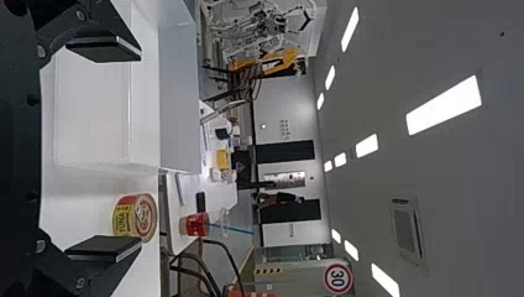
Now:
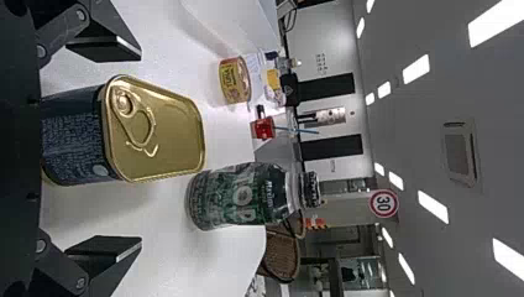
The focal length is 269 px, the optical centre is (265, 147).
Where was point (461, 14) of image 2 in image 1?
[401, 105]
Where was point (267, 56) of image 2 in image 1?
[217, 134]
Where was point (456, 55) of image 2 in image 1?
[399, 139]
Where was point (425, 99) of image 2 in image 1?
[375, 174]
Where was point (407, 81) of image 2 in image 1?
[359, 155]
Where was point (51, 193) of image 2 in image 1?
out of view
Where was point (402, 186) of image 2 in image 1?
[357, 256]
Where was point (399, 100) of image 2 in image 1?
[353, 172]
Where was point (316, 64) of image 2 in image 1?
[280, 129]
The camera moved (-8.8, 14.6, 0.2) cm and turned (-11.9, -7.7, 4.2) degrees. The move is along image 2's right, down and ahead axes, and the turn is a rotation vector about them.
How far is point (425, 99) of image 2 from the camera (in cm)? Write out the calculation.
In image 1: (375, 174)
Lens distortion: small
With the camera's turn undone = (375, 174) rotated by (11.9, 7.7, -4.2) degrees = (420, 108)
Parallax in y = 108 - 99 = 9 px, too small to triangulate
Depth ≈ 433.5 cm
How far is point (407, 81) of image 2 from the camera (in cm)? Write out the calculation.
In image 1: (359, 155)
Lens distortion: small
With the camera's turn undone = (359, 155) rotated by (11.9, 7.7, -4.2) degrees = (402, 88)
Parallax in y = 88 - 81 = 7 px, too small to triangulate
Depth ≈ 495.1 cm
